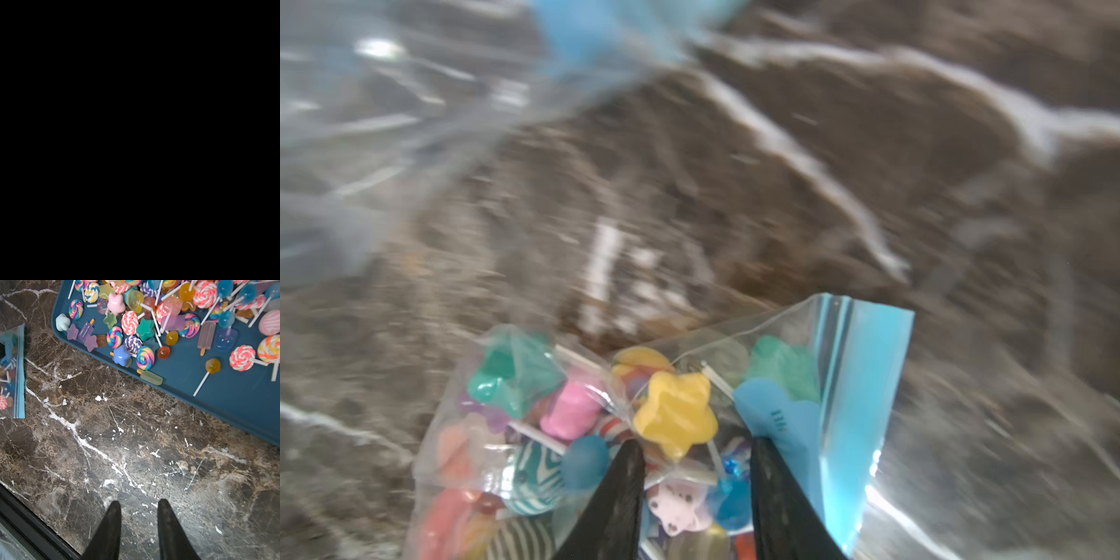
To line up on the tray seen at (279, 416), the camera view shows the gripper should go up.
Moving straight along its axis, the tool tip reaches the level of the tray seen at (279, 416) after 8.1 centimetres.
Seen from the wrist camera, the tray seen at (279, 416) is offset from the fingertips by 14.1 centimetres right.
